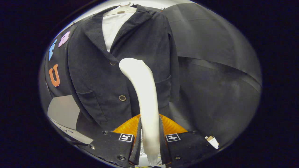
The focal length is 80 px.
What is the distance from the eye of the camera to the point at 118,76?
0.19 metres

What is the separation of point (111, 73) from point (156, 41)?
0.17 meters

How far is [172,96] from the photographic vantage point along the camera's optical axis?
0.35 m

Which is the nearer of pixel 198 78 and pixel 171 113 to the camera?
pixel 198 78

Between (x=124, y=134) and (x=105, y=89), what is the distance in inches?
6.59

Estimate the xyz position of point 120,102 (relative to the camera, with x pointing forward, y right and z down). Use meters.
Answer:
(0.217, -0.099, 0.060)

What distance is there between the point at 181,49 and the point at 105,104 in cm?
55.8

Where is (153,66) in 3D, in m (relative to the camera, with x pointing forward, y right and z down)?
(0.227, 0.005, -0.065)

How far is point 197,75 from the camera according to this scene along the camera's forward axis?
16.61 inches

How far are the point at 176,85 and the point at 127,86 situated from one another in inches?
8.40

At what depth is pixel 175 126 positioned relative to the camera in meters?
0.09

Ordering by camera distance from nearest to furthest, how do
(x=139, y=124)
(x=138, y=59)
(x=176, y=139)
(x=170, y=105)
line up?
(x=176, y=139) → (x=139, y=124) → (x=138, y=59) → (x=170, y=105)

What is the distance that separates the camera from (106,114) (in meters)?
0.21

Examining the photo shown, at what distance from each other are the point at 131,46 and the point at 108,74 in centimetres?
10.6

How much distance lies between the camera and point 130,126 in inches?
3.65

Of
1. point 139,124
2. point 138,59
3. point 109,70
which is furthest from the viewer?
point 138,59

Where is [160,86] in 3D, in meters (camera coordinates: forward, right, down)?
(0.247, 0.028, 0.004)

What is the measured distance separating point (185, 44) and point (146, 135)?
0.56 meters

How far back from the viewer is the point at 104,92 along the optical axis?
188mm

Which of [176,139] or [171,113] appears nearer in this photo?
[176,139]

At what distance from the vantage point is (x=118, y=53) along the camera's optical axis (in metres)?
0.17

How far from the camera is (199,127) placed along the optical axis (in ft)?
1.62

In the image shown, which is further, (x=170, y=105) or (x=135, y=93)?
(x=170, y=105)
